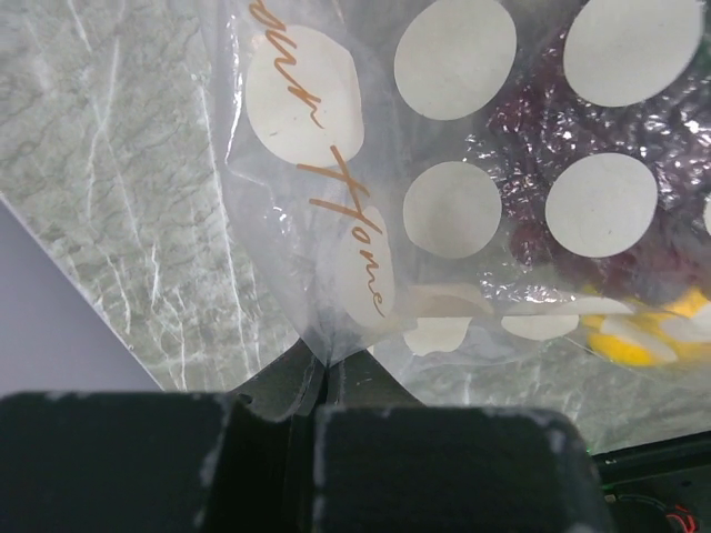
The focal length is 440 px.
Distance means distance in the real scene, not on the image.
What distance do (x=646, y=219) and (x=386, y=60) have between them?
0.118m

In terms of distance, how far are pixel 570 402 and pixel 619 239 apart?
150 millimetres

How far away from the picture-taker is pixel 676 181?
6.20 inches

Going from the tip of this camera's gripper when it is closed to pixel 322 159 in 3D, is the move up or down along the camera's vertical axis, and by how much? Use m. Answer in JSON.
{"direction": "up", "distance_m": 0.061}

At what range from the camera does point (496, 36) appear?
15.2cm

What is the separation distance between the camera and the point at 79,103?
20.7 cm

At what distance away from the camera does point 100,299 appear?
0.859 feet

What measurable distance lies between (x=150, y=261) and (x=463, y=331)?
0.176 m

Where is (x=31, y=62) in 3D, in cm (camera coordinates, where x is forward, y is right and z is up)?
(19.9, -14.9, 9.6)

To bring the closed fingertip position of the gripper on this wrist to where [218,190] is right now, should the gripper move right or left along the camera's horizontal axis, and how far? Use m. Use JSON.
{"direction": "left", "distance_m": 0.064}

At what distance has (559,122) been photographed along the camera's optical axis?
16.0cm

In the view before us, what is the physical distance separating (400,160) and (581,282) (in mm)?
94

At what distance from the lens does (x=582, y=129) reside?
158 millimetres

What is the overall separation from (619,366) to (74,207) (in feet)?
1.076

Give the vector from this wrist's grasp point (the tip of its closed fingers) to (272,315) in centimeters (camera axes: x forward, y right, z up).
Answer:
(11.1, -4.3, -1.0)

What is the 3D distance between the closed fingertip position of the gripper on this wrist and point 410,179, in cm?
7.0

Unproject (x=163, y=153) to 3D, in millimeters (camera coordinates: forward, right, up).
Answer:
(216, -95, 58)

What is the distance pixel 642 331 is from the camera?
0.651ft

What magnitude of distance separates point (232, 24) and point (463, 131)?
106mm

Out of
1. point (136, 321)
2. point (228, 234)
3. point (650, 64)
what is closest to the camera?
point (650, 64)

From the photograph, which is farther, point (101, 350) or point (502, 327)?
point (101, 350)

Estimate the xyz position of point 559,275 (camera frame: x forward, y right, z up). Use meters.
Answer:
(0.186, 0.088, -0.003)

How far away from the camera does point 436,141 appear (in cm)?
17.5

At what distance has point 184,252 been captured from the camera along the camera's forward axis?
24.3cm

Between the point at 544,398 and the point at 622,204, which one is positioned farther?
the point at 544,398

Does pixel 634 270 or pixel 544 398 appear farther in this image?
pixel 544 398

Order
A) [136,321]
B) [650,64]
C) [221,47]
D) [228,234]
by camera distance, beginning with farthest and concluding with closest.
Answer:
[136,321], [228,234], [221,47], [650,64]
